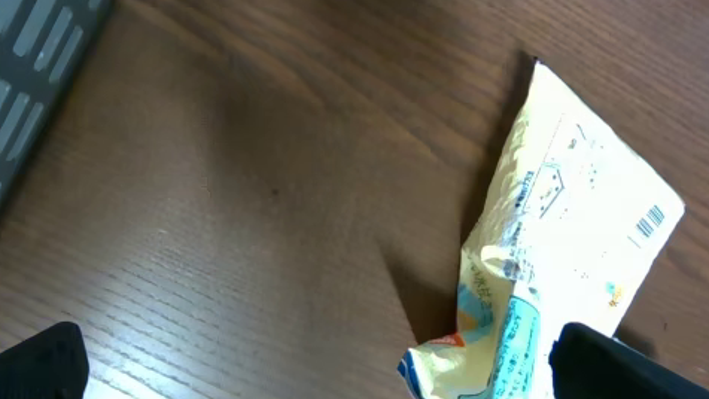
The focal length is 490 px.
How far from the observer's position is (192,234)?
0.251 meters

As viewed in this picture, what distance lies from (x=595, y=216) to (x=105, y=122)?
0.851ft

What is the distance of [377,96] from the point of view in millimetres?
280

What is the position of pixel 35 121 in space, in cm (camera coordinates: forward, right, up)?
(19.1, -13.5, 3.3)

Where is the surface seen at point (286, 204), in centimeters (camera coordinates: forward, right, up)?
(26.4, -3.8, -0.3)

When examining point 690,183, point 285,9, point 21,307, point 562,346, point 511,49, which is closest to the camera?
point 562,346

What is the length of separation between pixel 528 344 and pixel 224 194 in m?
0.164

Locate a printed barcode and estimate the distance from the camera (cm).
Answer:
(650,224), 27.9 cm

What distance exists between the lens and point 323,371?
26.8 centimetres

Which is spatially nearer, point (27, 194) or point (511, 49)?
point (27, 194)

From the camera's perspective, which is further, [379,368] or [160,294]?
[379,368]

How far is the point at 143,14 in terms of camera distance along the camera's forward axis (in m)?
0.246

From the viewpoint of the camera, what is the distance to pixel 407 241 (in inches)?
11.11

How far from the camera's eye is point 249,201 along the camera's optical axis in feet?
0.850

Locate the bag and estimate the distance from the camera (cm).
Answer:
[565, 227], 25.2 cm

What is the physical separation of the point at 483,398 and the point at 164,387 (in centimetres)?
15.7

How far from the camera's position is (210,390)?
0.827ft

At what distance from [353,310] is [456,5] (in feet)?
0.627

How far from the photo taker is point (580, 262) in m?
0.261
